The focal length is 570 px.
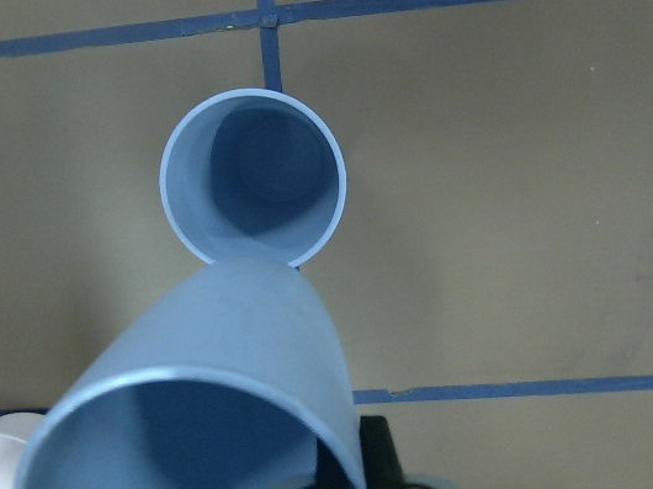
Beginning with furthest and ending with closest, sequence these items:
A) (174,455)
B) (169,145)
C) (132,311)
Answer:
(132,311) > (169,145) > (174,455)

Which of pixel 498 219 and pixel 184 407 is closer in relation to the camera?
pixel 184 407

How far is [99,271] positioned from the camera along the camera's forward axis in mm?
364

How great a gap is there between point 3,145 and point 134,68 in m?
0.10

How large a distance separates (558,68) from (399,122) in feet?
0.30

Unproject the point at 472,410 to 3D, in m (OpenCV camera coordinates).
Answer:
(0.094, 0.108, 0.374)

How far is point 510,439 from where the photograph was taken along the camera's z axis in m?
0.38

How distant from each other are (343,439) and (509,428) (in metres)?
0.28

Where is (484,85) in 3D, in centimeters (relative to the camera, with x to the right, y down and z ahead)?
(8.9, -8.9, 32.5)

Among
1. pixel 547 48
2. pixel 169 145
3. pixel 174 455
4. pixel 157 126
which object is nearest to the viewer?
pixel 174 455

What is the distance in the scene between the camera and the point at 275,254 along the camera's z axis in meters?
0.26

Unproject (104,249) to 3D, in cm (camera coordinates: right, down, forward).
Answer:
(-14.1, 0.3, 36.0)

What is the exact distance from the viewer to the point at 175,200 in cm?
24.7

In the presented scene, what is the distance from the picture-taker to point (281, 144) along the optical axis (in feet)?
1.11

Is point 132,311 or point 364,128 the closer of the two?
point 364,128

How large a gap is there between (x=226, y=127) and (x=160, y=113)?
0.06 m

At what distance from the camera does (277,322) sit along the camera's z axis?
0.16m

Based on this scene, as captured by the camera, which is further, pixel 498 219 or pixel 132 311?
pixel 132 311

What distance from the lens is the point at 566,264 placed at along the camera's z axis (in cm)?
34.7

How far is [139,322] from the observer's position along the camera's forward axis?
6.15 inches

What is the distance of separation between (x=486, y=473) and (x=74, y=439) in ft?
1.00

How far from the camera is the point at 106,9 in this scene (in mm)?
325

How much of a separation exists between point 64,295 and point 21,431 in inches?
3.48
